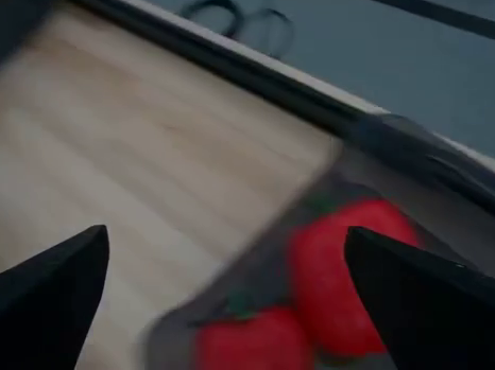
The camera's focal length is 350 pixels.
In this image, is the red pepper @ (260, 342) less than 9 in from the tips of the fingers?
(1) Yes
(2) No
1
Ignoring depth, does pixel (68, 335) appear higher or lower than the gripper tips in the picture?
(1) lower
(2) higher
1
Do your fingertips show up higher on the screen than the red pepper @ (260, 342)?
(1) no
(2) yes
2
